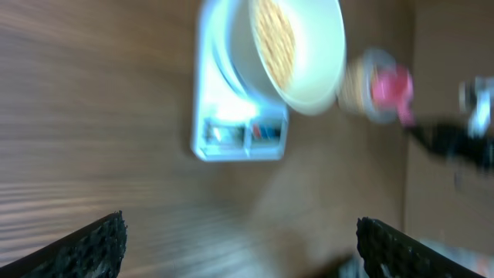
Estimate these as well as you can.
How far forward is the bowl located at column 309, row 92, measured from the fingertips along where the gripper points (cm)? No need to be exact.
25 cm
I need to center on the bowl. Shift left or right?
right
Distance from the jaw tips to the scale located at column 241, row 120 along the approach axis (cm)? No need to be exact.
23 cm
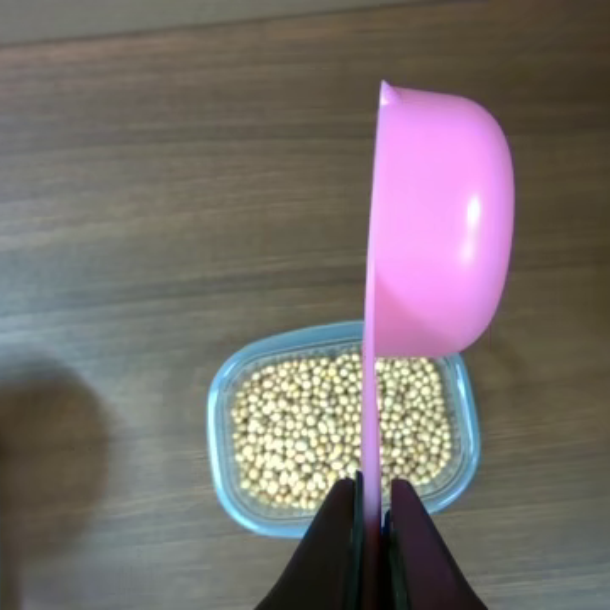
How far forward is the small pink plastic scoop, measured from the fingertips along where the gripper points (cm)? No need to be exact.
4 cm
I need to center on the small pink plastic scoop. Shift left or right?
right
